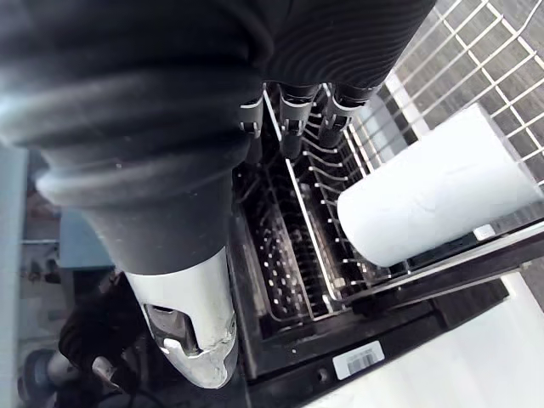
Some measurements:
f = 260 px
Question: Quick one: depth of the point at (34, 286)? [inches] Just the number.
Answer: 5.7

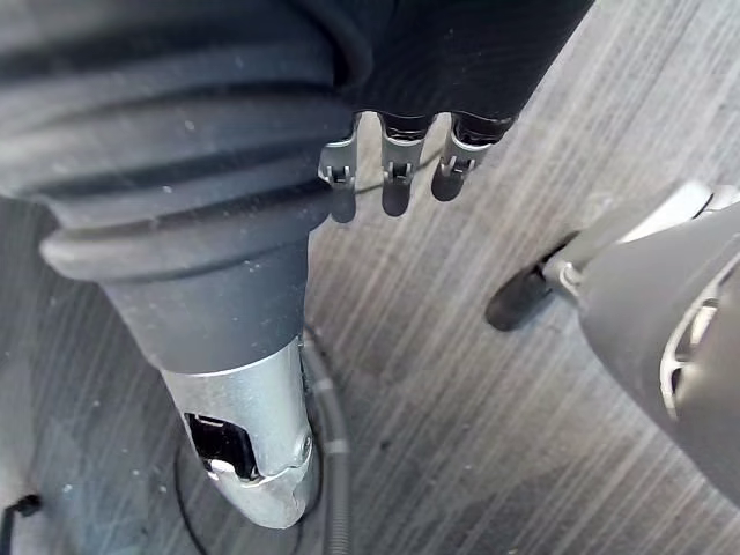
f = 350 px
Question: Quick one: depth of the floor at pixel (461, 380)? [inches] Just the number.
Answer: 22.9

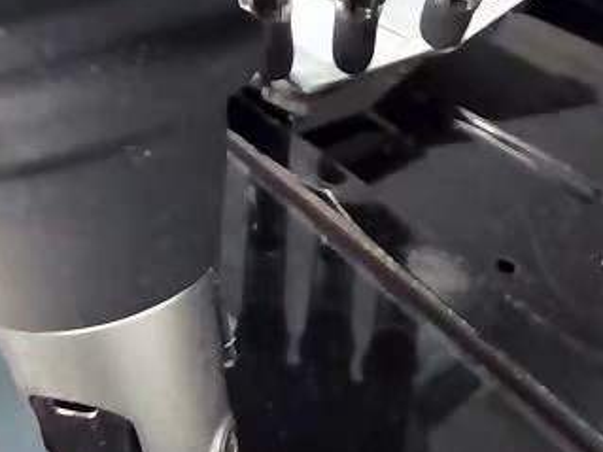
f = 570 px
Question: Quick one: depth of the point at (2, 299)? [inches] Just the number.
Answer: 2.5

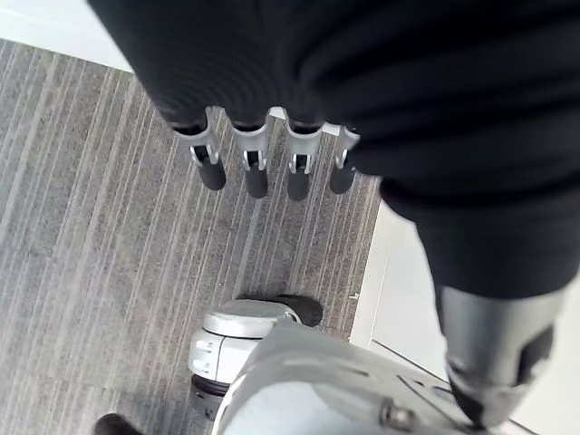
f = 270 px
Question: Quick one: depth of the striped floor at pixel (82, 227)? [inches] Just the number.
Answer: 21.3

